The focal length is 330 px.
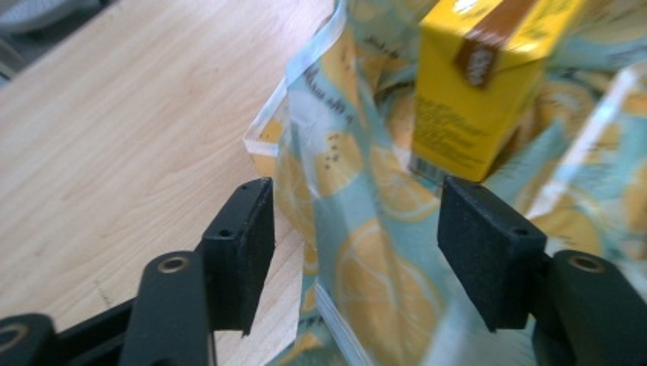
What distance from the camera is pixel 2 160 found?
283mm

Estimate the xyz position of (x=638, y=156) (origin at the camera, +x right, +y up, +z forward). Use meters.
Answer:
(0.137, 0.012, 0.143)

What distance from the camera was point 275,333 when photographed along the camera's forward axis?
179 millimetres

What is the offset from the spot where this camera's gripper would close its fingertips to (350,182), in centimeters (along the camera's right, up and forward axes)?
(0.2, 0.8, 3.2)

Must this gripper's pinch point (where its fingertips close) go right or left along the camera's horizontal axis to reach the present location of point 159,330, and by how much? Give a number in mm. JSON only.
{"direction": "left", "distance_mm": 35}

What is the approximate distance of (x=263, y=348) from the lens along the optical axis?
0.18 metres

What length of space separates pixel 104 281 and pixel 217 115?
13.8 centimetres

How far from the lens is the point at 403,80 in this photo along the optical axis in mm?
220

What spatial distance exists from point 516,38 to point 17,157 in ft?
1.21

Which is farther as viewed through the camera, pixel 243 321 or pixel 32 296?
pixel 32 296

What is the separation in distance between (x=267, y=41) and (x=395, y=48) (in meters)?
0.13

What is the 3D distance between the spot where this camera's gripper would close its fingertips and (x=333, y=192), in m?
0.03

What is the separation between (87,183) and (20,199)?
0.06 metres

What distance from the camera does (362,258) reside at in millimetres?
137

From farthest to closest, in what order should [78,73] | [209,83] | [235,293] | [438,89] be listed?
[78,73] → [209,83] → [438,89] → [235,293]

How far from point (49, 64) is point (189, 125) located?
202 millimetres

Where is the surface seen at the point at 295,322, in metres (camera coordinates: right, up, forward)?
(-0.015, -0.076, 0.179)

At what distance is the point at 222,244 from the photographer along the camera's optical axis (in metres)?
0.07

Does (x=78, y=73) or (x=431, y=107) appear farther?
(x=78, y=73)

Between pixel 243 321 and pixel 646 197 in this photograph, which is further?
pixel 646 197

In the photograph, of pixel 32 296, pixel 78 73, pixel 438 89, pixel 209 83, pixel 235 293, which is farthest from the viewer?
pixel 78 73

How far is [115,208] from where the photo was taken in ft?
0.78

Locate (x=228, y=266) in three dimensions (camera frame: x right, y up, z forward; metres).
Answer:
(-0.020, -0.018, 0.071)

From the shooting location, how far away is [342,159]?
0.15m

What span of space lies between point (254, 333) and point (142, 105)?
0.21 meters

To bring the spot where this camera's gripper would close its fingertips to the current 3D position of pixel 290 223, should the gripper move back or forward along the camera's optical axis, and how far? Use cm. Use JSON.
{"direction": "forward", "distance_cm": 9.1}

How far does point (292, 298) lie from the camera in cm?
18.6
